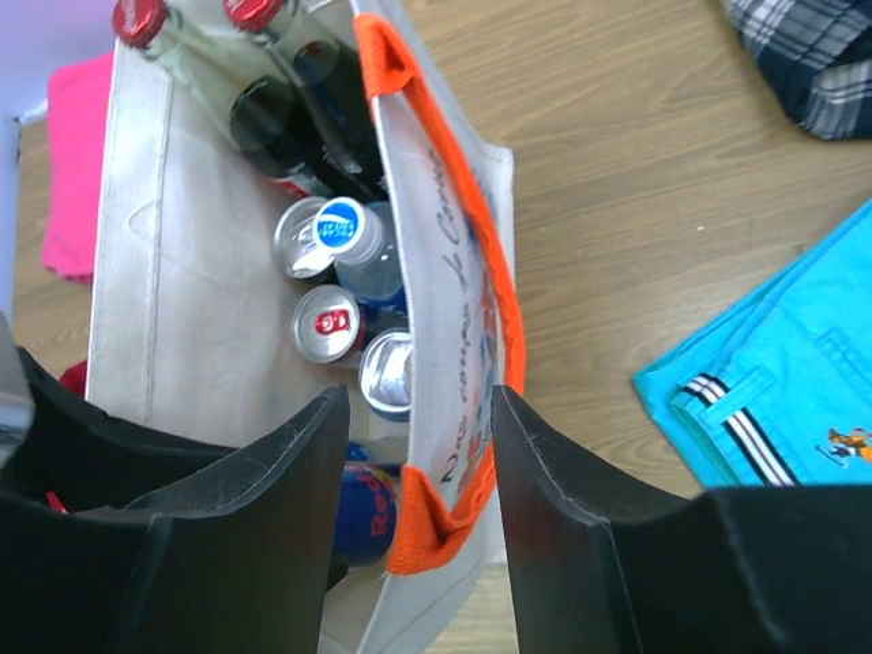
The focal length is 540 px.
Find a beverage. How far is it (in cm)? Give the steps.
Pixel: (386, 364)
Opposite edges: (384, 417), (386, 331)
Size in pixels = sqrt((386 - 384)**2 + (417 - 331)**2) = 86 px
Real size ~ 5.0 cm
Distance from the camera = focal length * real size / size in pixels = 540 * 5.0 / 86 = 31.4 cm
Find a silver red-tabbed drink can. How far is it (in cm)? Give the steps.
Pixel: (329, 320)
Opposite edges: (326, 362), (332, 285)
Size in pixels = sqrt((332 - 326)**2 + (362 - 285)**2) = 77 px
Real size ~ 5.1 cm
Distance from the camera = focal length * real size / size in pixels = 540 * 5.1 / 77 = 35.8 cm
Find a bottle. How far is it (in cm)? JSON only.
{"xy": [356, 232], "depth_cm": 26.7}
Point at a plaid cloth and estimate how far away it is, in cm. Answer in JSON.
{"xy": [810, 47], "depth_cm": 35.4}
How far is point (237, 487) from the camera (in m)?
0.082
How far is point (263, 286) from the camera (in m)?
0.346
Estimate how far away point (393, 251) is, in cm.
29.2
